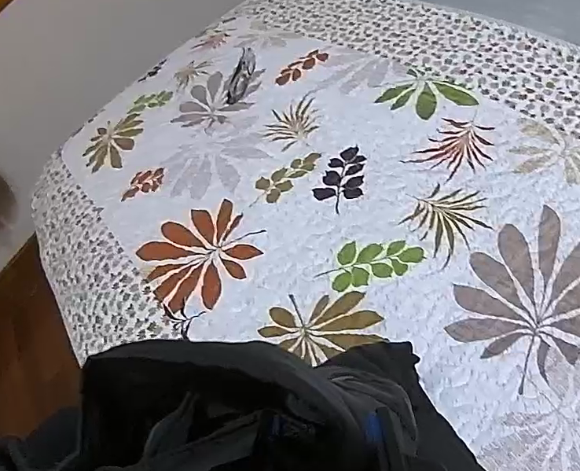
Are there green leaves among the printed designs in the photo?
Yes, some of the printed leaves are green.
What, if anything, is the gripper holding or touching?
It is not possible to tell with certainty, because the dark shapes at the bottom of the photo do not clearly show whether the gripper is holding or touching anything.
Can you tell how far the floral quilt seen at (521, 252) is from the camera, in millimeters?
439 mm
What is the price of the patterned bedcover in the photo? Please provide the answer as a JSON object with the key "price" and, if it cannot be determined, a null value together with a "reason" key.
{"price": null, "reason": "The price of the bedcover cannot be determined from the photo."}
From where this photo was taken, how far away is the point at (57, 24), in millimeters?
1261 mm
